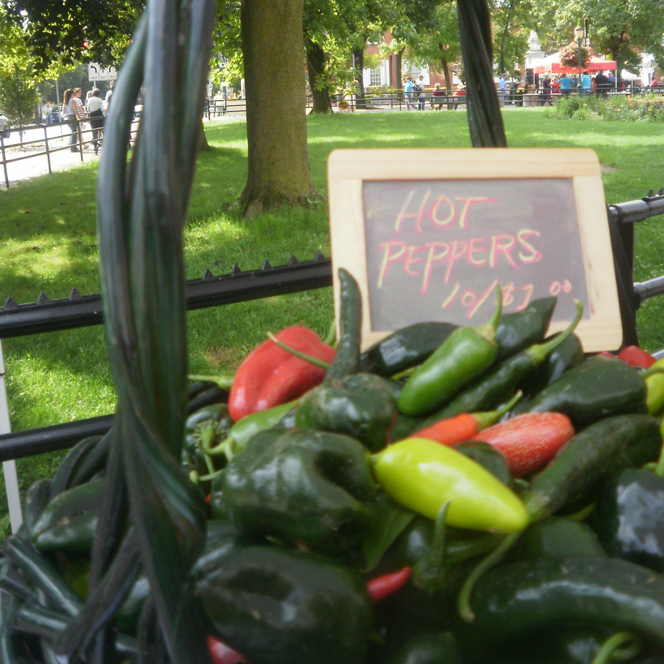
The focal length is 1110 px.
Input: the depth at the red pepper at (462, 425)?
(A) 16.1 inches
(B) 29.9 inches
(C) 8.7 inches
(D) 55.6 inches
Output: B
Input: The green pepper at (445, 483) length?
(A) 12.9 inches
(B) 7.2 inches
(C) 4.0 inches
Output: C
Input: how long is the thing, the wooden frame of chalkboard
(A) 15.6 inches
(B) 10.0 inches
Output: B
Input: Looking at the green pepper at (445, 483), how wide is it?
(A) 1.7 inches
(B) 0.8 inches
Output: A
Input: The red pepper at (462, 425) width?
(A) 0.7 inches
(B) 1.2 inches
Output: A
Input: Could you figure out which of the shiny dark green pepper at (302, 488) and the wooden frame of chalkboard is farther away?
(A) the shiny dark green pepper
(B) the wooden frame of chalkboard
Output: B
